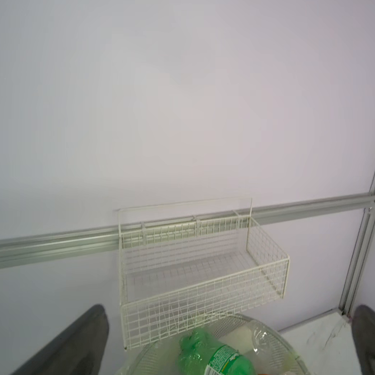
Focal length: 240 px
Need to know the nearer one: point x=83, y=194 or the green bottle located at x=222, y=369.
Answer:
the green bottle located at x=222, y=369
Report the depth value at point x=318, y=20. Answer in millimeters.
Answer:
~428 mm
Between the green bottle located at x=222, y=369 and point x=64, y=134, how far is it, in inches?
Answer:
~15.3 in
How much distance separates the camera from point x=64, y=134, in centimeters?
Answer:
~40.1 cm
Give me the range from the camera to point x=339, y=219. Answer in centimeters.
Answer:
~63.9 cm
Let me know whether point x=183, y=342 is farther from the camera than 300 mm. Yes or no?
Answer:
yes
